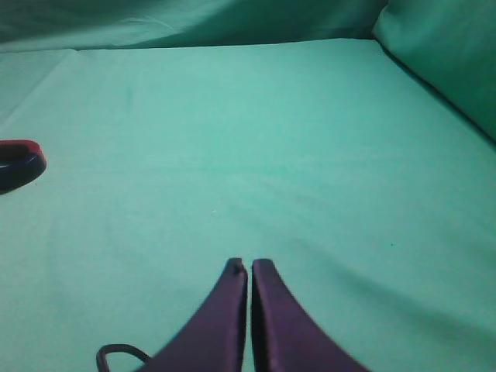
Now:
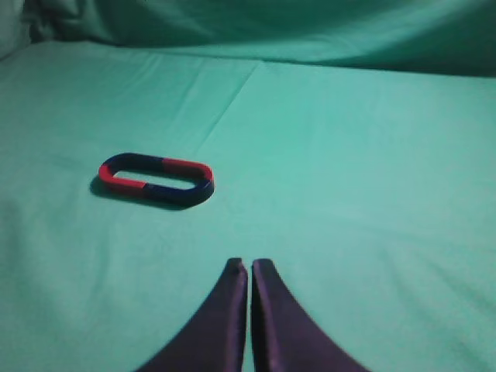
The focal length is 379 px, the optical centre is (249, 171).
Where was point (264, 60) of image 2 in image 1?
[76, 48]
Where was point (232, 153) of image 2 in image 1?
[37, 133]
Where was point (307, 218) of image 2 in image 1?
[129, 175]
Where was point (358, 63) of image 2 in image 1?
[178, 43]
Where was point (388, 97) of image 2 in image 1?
[209, 65]
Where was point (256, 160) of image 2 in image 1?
[68, 134]
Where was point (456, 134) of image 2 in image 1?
[272, 85]
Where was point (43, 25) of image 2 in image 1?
out of view
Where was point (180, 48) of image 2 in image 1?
out of view
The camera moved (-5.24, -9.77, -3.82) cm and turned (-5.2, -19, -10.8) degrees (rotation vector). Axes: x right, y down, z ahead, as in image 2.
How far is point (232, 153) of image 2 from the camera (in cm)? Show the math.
Match in image 1: (37, 133)
Lens distortion: small
Without the rotation = (37, 133) rotated by (5.2, 19, 10.8) degrees = (191, 80)
Disparity in y = 80 - 153 = -73 px
Pixels from centre = 80 - 171 = -91 px
Depth = (focal length * move down - pixels from centre * move ahead) / disparity = (379 * (-9.77) - (-91) * (-3.82)) / (-73) = (-3702.83 - 347.62) / (-73) = -4050.45 / (-73) = 55.5 cm
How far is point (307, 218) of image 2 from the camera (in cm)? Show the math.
Match in image 1: (129, 175)
Lens distortion: small
Without the rotation = (129, 175) rotated by (5.2, 19, 10.8) degrees = (262, 131)
Disparity in y = 131 - 218 = -87 px
Pixels from centre = 131 - 171 = -40 px
Depth = (focal length * move down - pixels from centre * move ahead) / disparity = (379 * (-9.77) - (-40) * (-3.82)) / (-87) = (-3702.83 - 152.8) / (-87) = -3855.63 / (-87) = 44.3 cm
